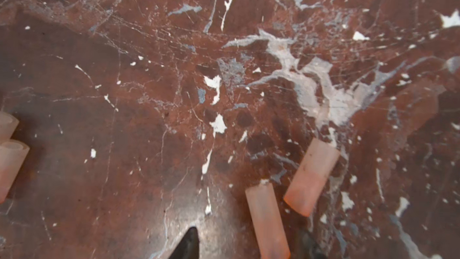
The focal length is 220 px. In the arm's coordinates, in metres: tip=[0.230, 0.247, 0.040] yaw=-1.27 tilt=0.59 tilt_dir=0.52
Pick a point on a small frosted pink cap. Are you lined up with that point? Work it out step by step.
Small frosted pink cap: pixel (267, 224)
Spot straight below the gripper: (248, 217)
Offset right in the picture ≈ 0.011 m
Offset up in the picture ≈ -0.002 m
Picture right, in the arm's axes = (cos(yaw), sin(yaw)) = (cos(-1.27), sin(-1.27)) = (0.296, -0.955)
Picture up, in the arm's axes = (-sin(yaw), cos(yaw)) = (0.955, 0.296)
Move = offset right × picture right + offset up × picture up = 0.011 × (0.296, -0.955) + (-0.002) × (0.955, 0.296) = (0.001, -0.011) m
New position = tip + move = (0.230, 0.247) + (0.001, -0.011) = (0.231, 0.236) m
Distance to move = √(0.001² + (-0.011)²) = 0.011 m
Lined up (within 0.02 m)? 0.011 < 0.02, so yes
